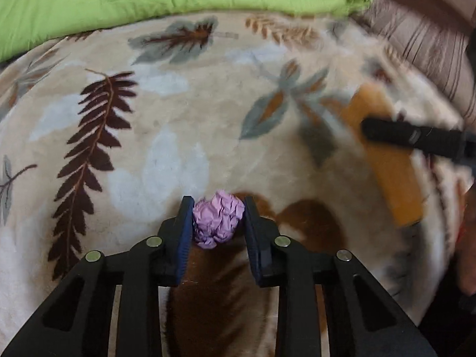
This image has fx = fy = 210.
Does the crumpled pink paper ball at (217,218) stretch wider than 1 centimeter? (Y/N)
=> Y
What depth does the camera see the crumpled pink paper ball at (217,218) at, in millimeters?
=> Depth: 103 millimeters.
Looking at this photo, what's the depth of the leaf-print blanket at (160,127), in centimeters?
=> 15.9 centimeters from the camera.
